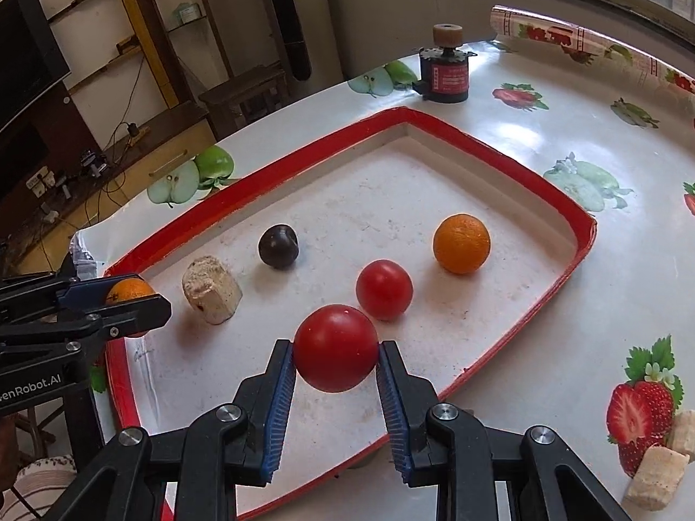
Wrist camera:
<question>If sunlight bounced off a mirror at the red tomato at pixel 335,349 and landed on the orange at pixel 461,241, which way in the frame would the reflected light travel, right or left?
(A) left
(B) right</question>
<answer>B</answer>
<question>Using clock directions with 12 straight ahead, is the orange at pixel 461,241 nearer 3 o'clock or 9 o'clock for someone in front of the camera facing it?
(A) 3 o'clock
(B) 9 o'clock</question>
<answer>B</answer>
